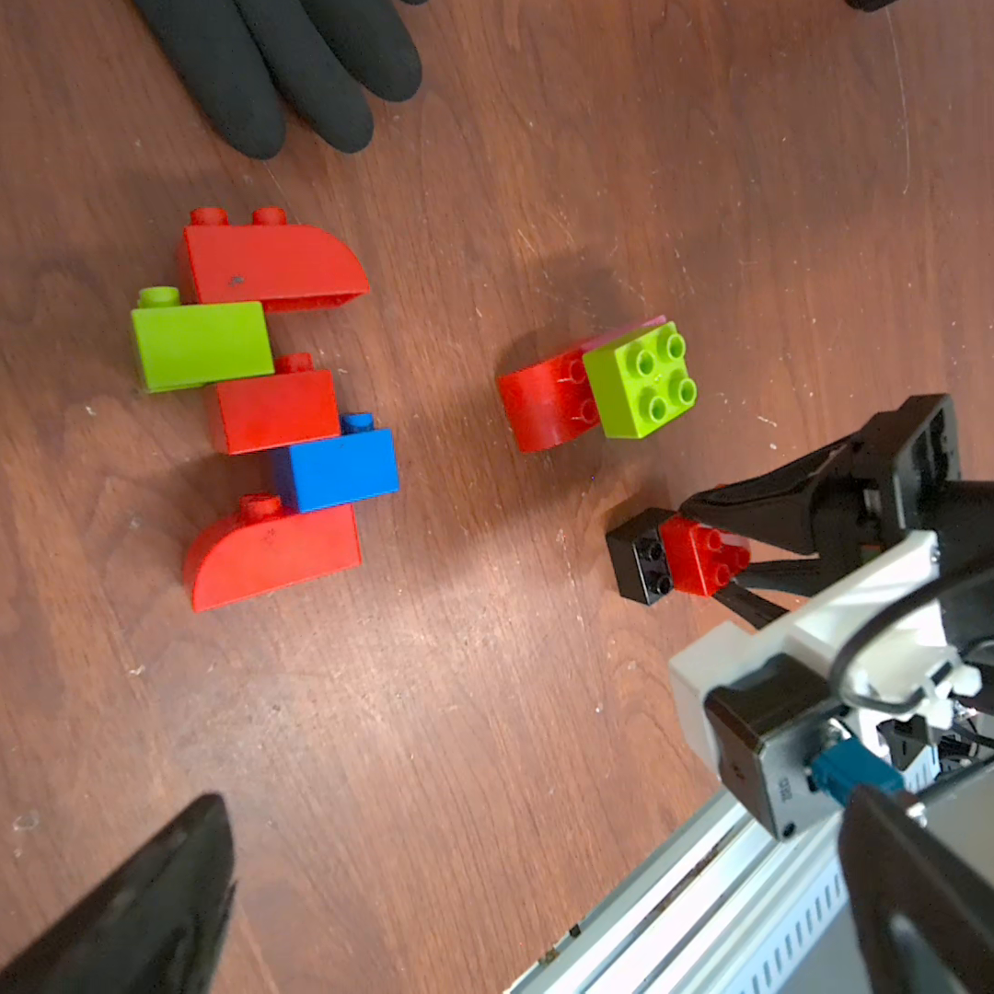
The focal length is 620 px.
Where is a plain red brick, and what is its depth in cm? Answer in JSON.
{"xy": [276, 414], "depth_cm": 17.8}
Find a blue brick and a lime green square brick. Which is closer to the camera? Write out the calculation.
Blue brick: at (336, 468), depth ≈ 18.7 cm
Lime green square brick: at (641, 380), depth ≈ 22.2 cm
Depths: 18.7 < 22.2
Answer: blue brick
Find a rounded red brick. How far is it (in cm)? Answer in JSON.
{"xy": [543, 399], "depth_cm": 24.8}
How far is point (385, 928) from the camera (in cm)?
24.1
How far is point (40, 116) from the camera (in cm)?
16.9
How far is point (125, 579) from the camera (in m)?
0.19
